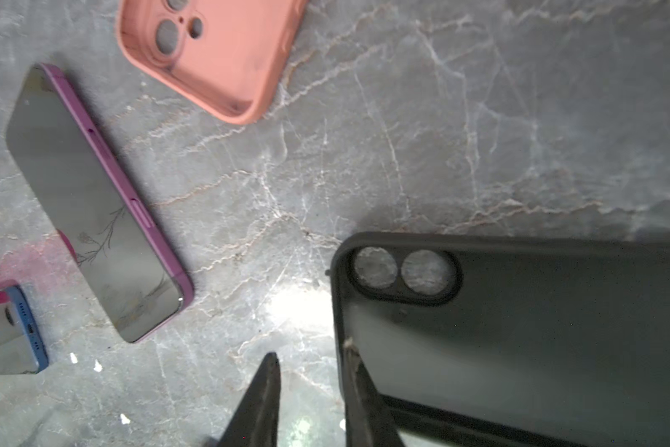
(1) What horizontal direction in the frame should the empty pink case at pixel 219,38 be shifted so that it lines up with the gripper?
Solution: right
(2) If the gripper's fingertips can travel only 20 centimeters, is the black case at pixel 529,335 within reach? Write 1 for yes and 0 for no.
Solution: 1
(3) Would a leftward move of the gripper carry it toward the purple-edged phone? Write 1 for yes and 0 for no.
Solution: 1
(4) Can you tell whether the purple-edged phone is farther from the camera or closer to it than the black case at pixel 529,335?
Solution: farther
(5) The purple-edged phone remains still. In the picture, must the empty pink case at pixel 219,38 travel down or up to get to it?
Solution: down
(6) Looking at this image, if the gripper moves 20 centimeters forward, will the fingertips stop short of the empty pink case at pixel 219,38? Write 1 for yes and 0 for no.
Solution: 0
